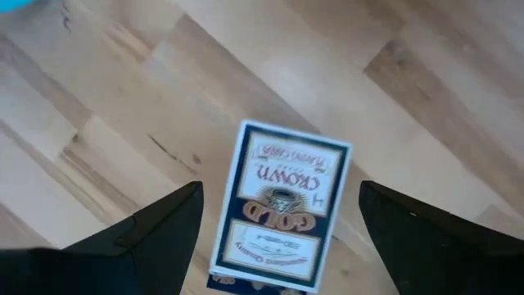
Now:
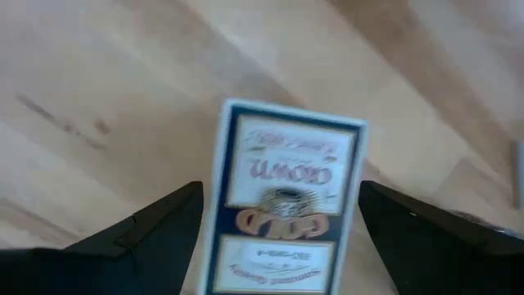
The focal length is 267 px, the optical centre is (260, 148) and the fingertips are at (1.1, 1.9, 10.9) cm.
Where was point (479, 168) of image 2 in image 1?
[508, 214]
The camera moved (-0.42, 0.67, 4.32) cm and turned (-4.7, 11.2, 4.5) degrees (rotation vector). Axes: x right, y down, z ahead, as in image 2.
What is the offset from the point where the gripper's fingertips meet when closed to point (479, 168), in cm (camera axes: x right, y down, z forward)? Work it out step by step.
Same point in image 1: (508, 214)
Lens distortion: small
Without the rotation = (508, 214) rotated by (4.7, -11.2, -4.5) degrees = (425, 169)
Disparity in x = 425 − 479 = -54 px
Pixels from centre = 425 − 260 = 165 px
Depth = (focal length × move right − pixels from centre × move ahead) ÷ disparity = (267 × (-0.42) − 165 × 4.32) ÷ (-54) = (-112.14 − 712.8) ÷ (-54) = -824.94 ÷ (-54) = 15.3 cm
Right of the camera ≈ 12.8 cm
Down from the camera ≈ 1.2 cm
From the fingertips = (right, down, depth) − fingertips = (12.8, 1.2, 15.3) − (1.1, 1.9, 10.9) = (11.7, -0.7, 4.4) cm
If I closed now, would that point be between the fingertips? no
